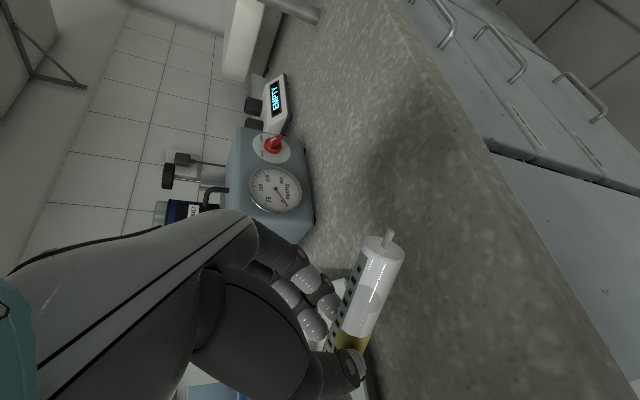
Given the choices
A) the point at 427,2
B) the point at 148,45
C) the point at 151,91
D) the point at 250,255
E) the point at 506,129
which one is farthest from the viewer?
the point at 148,45

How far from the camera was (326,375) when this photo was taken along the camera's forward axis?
0.345 feet

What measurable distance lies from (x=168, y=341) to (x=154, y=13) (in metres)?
1.442

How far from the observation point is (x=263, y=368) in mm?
81

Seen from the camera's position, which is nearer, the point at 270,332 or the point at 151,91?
the point at 270,332

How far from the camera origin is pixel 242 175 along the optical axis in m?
0.388

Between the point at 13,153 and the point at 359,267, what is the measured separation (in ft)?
2.883

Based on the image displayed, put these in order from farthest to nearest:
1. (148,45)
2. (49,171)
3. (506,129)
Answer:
(148,45) > (49,171) > (506,129)

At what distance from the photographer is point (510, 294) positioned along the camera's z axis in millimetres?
162

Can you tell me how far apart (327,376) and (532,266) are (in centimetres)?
13.1

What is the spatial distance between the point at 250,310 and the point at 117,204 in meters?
0.744

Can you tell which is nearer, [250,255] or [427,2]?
[250,255]

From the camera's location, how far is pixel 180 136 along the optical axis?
2.762 ft

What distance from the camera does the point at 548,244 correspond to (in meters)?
0.233

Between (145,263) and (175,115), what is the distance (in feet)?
3.123

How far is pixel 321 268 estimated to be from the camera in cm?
38.0

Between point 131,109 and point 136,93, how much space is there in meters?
0.073

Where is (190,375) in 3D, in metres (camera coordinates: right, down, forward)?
(-0.256, 0.347, 0.552)

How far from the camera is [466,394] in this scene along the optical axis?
17.9cm

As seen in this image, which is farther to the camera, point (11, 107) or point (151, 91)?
point (151, 91)

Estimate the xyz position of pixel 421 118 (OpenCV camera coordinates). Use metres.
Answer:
(0.089, -0.071, 0.244)

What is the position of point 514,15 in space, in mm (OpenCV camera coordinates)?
(778, -738, 1115)

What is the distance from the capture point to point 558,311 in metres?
0.144
